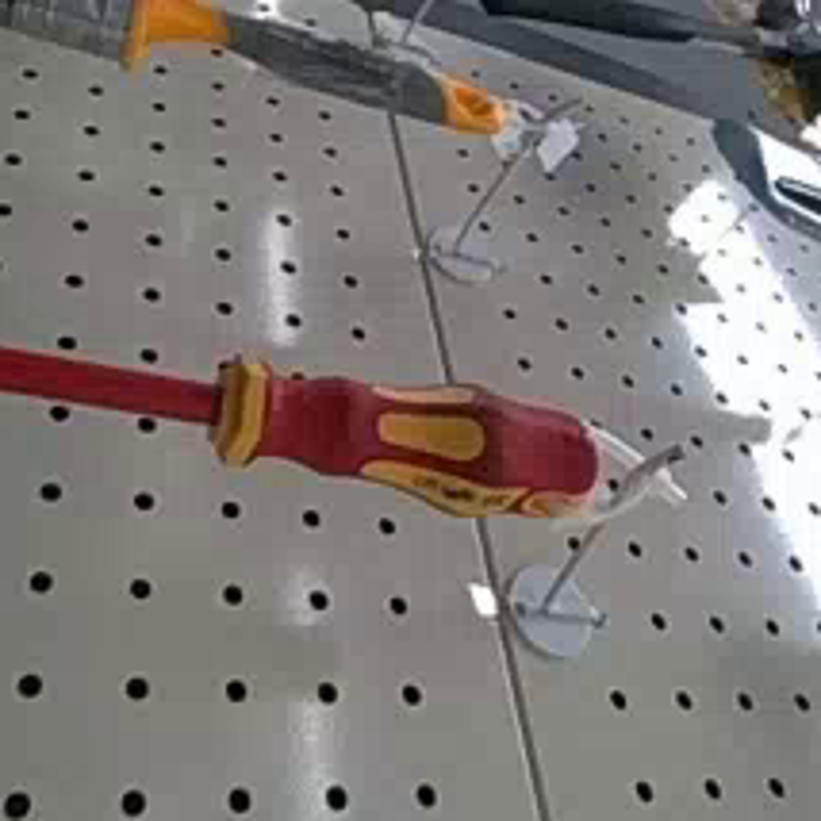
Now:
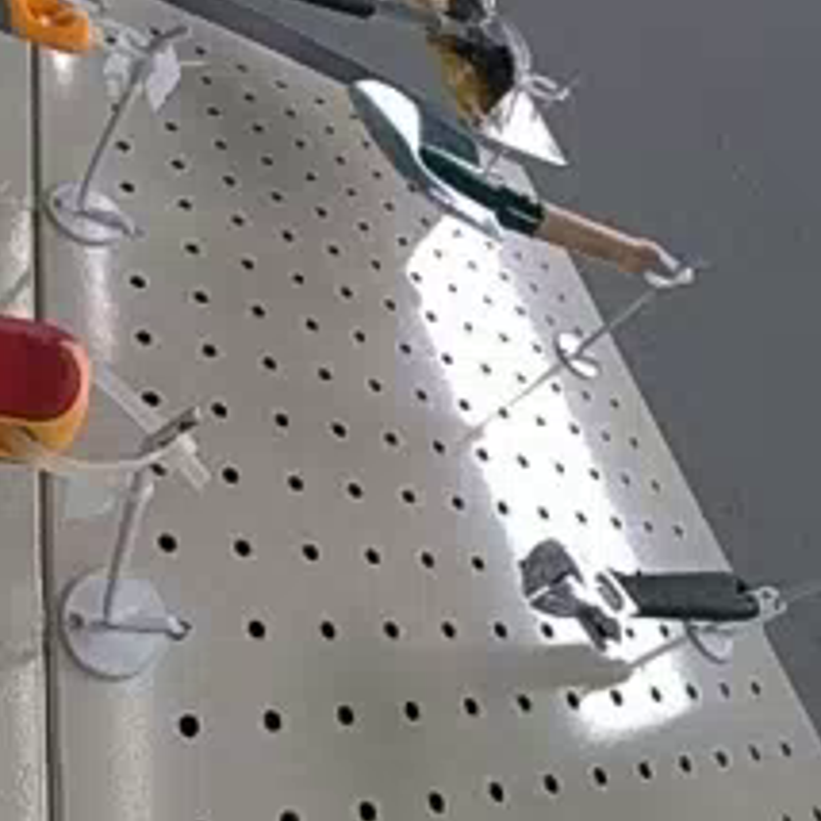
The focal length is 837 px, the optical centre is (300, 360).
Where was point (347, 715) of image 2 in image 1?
[746, 701]
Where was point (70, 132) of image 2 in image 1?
[432, 180]
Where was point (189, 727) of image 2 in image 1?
[619, 701]
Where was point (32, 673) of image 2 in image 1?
[498, 650]
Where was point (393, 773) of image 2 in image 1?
[793, 756]
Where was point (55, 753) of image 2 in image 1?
[526, 715]
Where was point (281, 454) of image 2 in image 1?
hidden
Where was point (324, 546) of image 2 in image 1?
[702, 549]
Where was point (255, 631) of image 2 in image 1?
[657, 622]
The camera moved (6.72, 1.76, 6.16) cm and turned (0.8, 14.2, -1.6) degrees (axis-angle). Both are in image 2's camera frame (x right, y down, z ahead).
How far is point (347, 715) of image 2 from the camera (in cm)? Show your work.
Same point in image 1: (746, 701)
Lens distortion: small
Without the rotation = (746, 701) rotated by (-0.8, -14.2, 1.6) degrees = (499, 692)
Shift in x = 499 − 347 = 152 px
Pixels from centre = 499 − 300 = 199 px
Depth = (focal length × move right − pixels from centre × move ahead) ÷ shift = (837 × 6.72 − 199 × 6.16) ÷ 152 = (5624.64 − 1225.84) ÷ 152 = 4398.8 ÷ 152 = 28.9 cm
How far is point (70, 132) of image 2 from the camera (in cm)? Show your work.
Same point in image 1: (432, 180)
Lens distortion: small
Without the rotation = (432, 180) rotated by (-0.8, -14.2, 1.6) degrees = (228, 195)
Shift in x = 228 − 70 = 158 px
Pixels from centre = 228 − 300 = -72 px
Depth = (focal length × move right − pixels from centre × move ahead) ÷ shift = (837 × 6.72 − (-72) × 6.16) ÷ 158 = (5624.64 − (-443.52)) ÷ 158 = 6068.16 ÷ 158 = 38.4 cm
